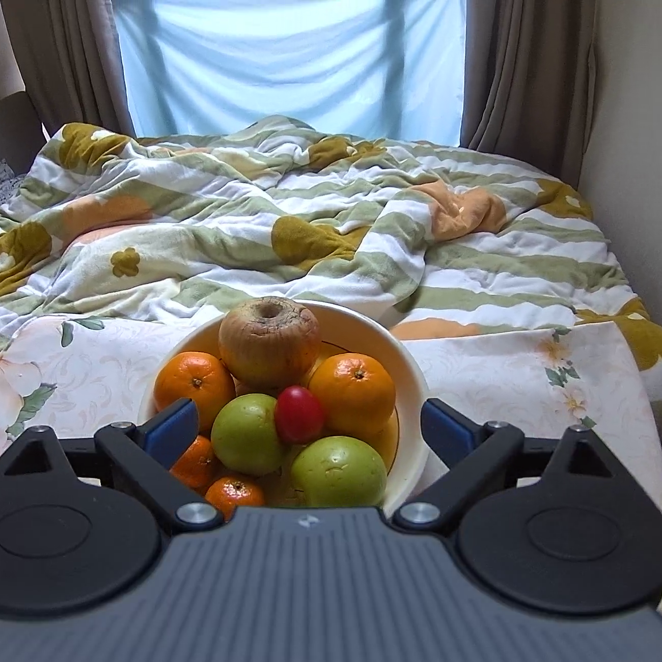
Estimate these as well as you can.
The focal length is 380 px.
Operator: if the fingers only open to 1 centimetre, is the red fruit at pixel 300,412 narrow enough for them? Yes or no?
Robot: No.
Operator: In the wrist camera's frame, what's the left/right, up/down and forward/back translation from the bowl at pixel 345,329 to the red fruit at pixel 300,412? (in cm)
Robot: left: 3.4 / down: 4.4 / back: 8.2
